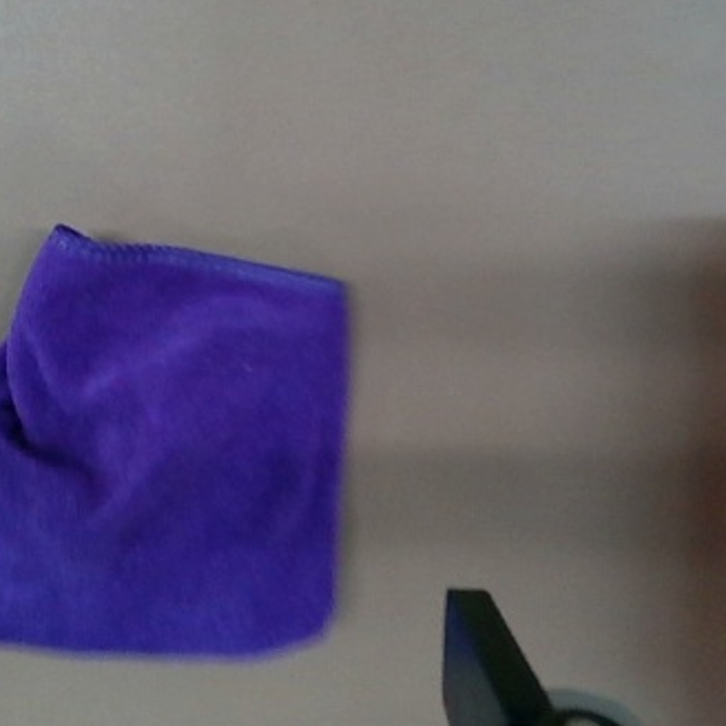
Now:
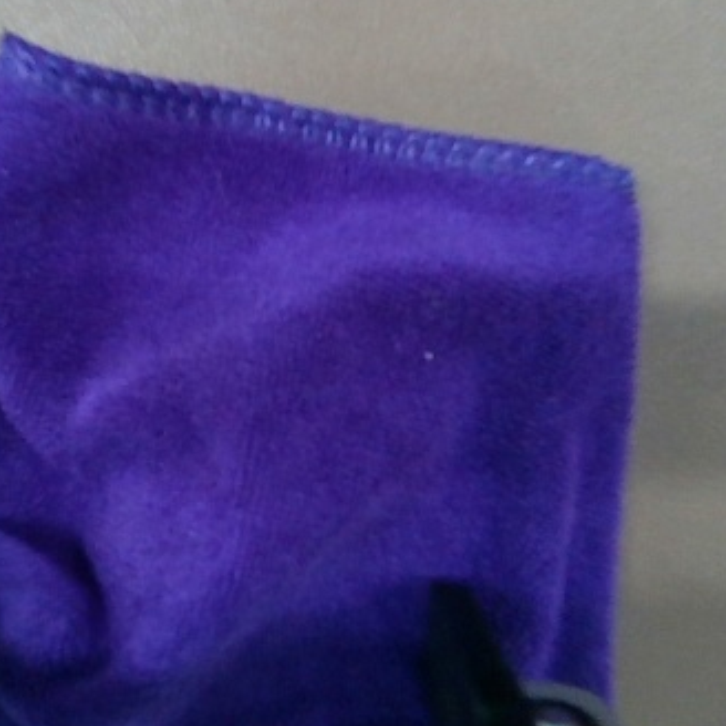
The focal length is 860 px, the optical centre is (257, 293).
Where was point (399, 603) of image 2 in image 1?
[235, 477]
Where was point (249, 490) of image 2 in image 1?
[164, 427]
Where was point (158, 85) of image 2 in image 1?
[123, 247]
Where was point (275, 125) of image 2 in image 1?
[178, 259]
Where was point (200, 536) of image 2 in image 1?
[143, 447]
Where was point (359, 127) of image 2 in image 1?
[217, 260]
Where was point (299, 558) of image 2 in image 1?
[188, 457]
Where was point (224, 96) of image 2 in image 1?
[154, 248]
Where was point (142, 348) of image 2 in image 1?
[117, 364]
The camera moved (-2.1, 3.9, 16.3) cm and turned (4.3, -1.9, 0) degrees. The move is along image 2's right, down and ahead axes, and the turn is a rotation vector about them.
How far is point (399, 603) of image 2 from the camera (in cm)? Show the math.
Same point in image 1: (235, 477)
Lens distortion: small
Corrected for the turn = (235, 477) rotated by (-4.3, 1.9, 0) degrees = (263, 546)
Parallax in x = 263 - 399 = -136 px
Pixels from centre = 263 - 257 = 6 px
Depth = (focal length * move right - pixels from centre * move ahead) / parallax = (860 * (-2.1) - 6 * 16.3) / (-136) = (-1806 - 97.8) / (-136) = -1903.8 / (-136) = 14.0 cm
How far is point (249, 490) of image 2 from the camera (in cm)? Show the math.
Same point in image 1: (164, 427)
Lens distortion: small
Corrected for the turn = (164, 427) rotated by (-4.3, 1.9, 0) degrees = (192, 494)
Parallax in x = 192 - 249 = -57 px
Pixels from centre = 192 - 257 = -65 px
Depth = (focal length * move right - pixels from centre * move ahead) / parallax = (860 * (-2.1) - (-65) * 16.3) / (-57) = (-1806 - (-1059.5)) / (-57) = -746.5 / (-57) = 13.1 cm
